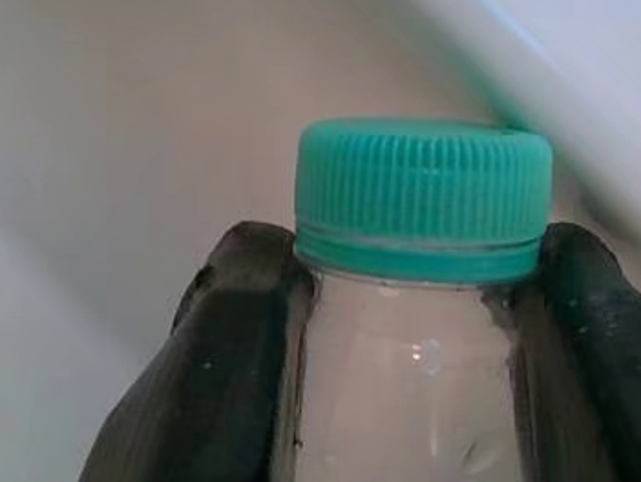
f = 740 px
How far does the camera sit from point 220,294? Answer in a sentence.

Along the camera's viewing axis, point 220,294 is 7.4 centimeters out.

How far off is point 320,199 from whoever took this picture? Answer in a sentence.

From the viewpoint of this photo, point 320,199 is 8.3 centimeters away.

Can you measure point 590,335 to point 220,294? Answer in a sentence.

distance from point 590,335 to point 220,294 is roughly 3.6 centimeters

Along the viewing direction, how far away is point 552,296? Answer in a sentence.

Point 552,296 lies at roughly 7.7 centimeters from the camera.

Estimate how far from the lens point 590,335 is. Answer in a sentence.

The z-distance from the camera to point 590,335 is 6.9 centimeters.

